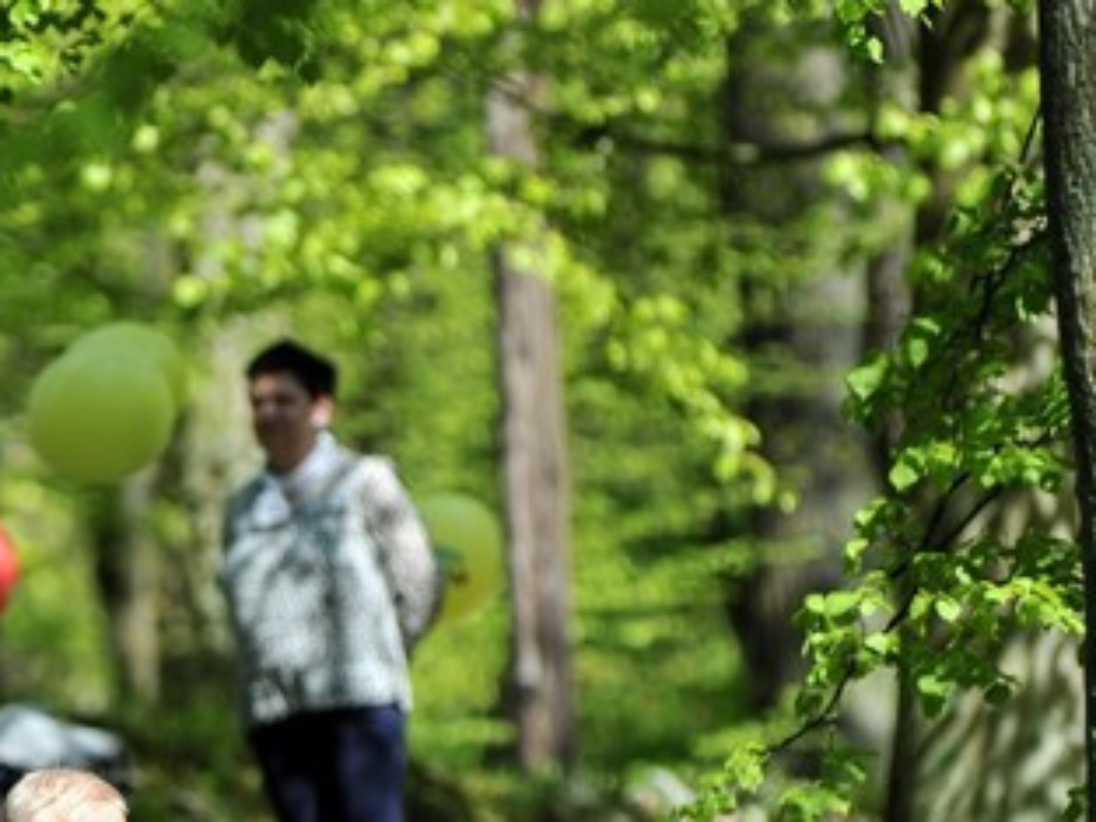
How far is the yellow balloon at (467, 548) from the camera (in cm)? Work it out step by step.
Opposite edges: (455, 491), (475, 612)
True size ≈ 39.0 cm
Size in pixels = √((475 − 455)² + (612 − 491)²) = 123 px
Focal length ≈ 7710 px
Distance = focal length × true size ÷ size in pixels = 7710 × 39.0 ÷ 123 = 2444.6 cm
